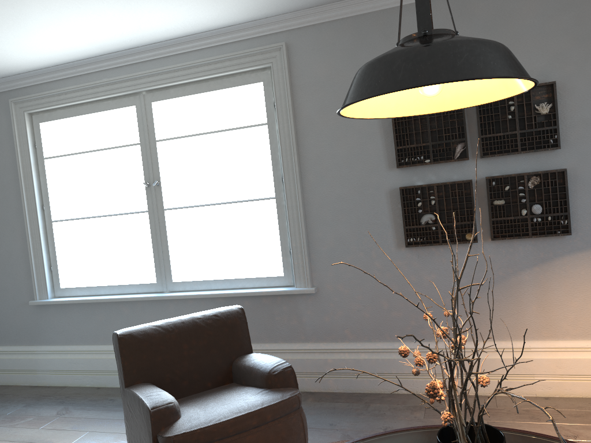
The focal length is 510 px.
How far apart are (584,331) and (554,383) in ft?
1.26

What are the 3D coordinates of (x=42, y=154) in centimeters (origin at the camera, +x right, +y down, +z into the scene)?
(-222, -56, 450)

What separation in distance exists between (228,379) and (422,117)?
2078mm

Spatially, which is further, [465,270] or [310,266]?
[310,266]

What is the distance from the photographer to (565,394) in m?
3.26

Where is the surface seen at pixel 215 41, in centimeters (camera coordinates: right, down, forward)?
(-60, -133, 385)

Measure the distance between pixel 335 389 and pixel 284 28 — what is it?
2643mm

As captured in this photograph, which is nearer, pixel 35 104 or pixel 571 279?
pixel 571 279

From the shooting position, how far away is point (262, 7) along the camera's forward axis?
11.3ft

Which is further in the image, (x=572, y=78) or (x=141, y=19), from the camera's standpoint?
(x=141, y=19)

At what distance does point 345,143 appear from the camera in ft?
11.9

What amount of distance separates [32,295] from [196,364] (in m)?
2.40

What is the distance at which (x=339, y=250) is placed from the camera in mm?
3692

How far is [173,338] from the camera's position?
9.80 feet

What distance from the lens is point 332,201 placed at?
12.1ft

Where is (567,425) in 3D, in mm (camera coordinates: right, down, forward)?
(1539, 1175, 2901)

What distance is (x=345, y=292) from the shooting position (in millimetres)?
3702

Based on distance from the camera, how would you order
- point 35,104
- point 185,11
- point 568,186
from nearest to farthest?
point 568,186 → point 185,11 → point 35,104

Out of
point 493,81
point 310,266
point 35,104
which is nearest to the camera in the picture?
point 493,81

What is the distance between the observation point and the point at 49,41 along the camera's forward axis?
12.0ft

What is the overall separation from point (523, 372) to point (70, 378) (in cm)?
367

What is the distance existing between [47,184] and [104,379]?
177 centimetres

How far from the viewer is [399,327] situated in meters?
3.60
